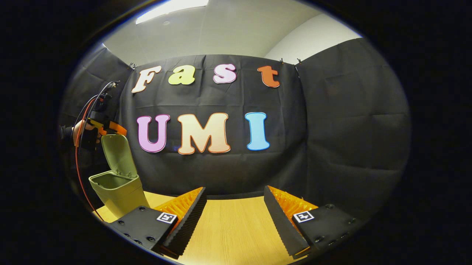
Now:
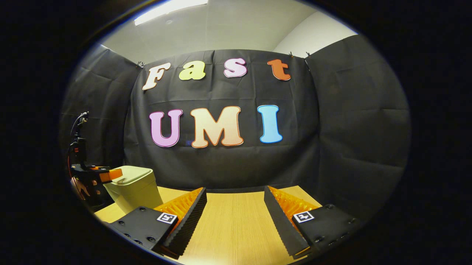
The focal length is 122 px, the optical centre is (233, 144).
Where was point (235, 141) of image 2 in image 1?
[222, 148]
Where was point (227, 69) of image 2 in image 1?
[217, 75]
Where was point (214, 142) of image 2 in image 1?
[201, 149]
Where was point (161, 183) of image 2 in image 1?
[148, 188]
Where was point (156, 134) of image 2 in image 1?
[143, 139]
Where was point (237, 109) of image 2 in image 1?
[225, 115]
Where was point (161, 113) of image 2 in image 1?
[149, 118]
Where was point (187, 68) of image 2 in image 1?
[177, 72]
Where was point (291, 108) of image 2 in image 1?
[279, 115]
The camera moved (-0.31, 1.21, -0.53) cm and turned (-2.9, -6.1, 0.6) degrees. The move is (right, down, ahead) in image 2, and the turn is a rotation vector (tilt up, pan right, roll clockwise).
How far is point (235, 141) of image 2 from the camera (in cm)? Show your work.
Match in image 1: (222, 148)
Lens distortion: small
Corrected for the turn = (222, 148) rotated by (2.9, 6.1, -0.6) degrees = (235, 142)
Disparity in y = 142 − 141 = 1 px, too small to triangulate
Estimated depth ≈ 84.6 cm
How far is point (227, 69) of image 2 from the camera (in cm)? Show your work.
Match in image 1: (217, 75)
Lens distortion: too large to triangulate
Estimated depth ≈ 83.9 cm
